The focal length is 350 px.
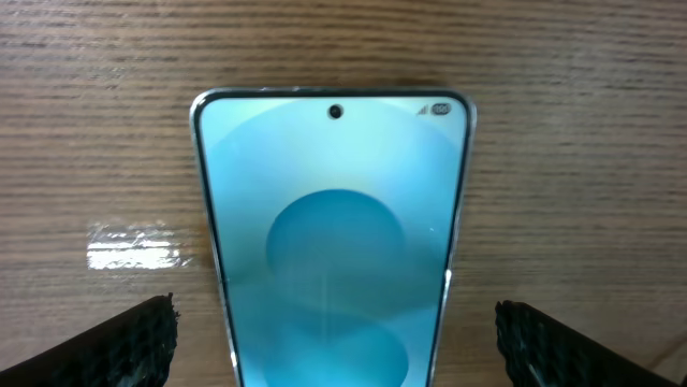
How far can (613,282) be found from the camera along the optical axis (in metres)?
0.133

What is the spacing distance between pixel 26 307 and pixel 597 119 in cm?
19.0

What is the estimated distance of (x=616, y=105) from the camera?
4.07 inches

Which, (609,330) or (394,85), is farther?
(609,330)

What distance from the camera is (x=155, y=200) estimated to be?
10.2 centimetres

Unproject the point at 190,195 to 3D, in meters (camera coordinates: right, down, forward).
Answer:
(-0.045, 0.000, 0.102)

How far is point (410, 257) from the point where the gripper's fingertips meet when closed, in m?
0.028

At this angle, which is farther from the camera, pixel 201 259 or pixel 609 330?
pixel 609 330

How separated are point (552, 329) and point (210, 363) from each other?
11.5 centimetres

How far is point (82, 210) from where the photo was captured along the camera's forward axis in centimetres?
10.1

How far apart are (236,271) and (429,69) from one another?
80mm

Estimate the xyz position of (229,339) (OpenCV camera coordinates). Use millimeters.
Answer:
(-39, 49, 119)

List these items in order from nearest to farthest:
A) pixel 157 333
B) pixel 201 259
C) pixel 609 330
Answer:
pixel 157 333, pixel 201 259, pixel 609 330

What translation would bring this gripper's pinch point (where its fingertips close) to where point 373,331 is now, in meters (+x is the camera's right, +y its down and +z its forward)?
(0.011, 0.013, 0.022)

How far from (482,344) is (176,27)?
15.1cm

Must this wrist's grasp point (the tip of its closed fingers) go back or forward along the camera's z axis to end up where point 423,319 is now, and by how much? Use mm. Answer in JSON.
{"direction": "forward", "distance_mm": 23}

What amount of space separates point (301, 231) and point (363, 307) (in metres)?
0.035

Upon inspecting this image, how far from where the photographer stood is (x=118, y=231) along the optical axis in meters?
0.104

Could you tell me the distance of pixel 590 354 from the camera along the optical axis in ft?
0.216

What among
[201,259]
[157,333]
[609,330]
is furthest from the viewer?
[609,330]

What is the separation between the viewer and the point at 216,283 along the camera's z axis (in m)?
0.115

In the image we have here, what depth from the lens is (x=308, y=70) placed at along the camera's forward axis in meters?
0.091

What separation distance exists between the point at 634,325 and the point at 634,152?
0.081m

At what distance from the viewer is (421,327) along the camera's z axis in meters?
0.119

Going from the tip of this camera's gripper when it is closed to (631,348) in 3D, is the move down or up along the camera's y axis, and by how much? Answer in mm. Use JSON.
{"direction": "down", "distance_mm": 34}

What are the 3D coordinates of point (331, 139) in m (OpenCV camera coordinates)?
(-0.003, -0.014, 0.091)

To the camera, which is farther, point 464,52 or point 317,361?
point 317,361
